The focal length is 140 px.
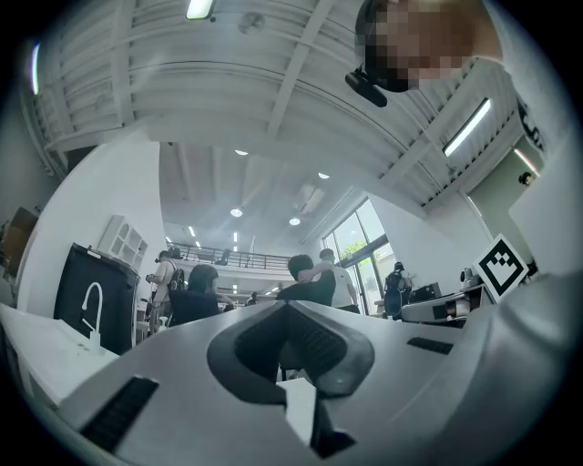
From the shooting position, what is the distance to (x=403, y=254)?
2962 mm

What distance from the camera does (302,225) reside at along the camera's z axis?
7.021m

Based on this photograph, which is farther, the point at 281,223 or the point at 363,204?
the point at 281,223

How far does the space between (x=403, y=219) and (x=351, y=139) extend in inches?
117.11

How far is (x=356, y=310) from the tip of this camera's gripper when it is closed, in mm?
1577

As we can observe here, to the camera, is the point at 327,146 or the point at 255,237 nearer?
the point at 327,146

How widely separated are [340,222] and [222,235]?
5673mm

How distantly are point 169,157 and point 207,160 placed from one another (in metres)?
1.563

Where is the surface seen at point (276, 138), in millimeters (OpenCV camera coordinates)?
(-136, -1017, 1301)

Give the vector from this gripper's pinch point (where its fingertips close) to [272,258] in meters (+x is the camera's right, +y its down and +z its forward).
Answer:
(-0.823, 1.262, 6.610)

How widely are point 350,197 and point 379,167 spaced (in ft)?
11.402

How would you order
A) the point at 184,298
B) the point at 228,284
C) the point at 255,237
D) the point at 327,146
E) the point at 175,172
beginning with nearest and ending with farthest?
the point at 184,298
the point at 327,146
the point at 175,172
the point at 228,284
the point at 255,237

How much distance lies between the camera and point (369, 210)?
14.717 ft

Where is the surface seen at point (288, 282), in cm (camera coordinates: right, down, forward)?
(-3.8, 237.3, 624.9)

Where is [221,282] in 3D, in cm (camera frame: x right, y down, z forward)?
(-311.7, 232.1, 575.8)

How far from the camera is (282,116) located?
1090mm

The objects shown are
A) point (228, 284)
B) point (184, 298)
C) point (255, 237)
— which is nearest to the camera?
point (184, 298)

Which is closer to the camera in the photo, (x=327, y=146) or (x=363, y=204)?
(x=327, y=146)

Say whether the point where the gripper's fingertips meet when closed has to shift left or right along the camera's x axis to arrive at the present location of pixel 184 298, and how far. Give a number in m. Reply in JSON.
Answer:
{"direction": "left", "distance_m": 0.755}

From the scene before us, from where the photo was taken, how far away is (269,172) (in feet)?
15.979

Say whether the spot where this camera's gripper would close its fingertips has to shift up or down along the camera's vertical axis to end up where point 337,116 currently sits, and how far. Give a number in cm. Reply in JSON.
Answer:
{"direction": "up", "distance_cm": 132.7}

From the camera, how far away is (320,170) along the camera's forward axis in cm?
153.2

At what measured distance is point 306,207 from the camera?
19.573 feet

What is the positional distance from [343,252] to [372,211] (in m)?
2.073

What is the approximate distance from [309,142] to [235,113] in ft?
2.874

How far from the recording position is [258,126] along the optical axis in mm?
1217

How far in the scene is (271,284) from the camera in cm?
634.4
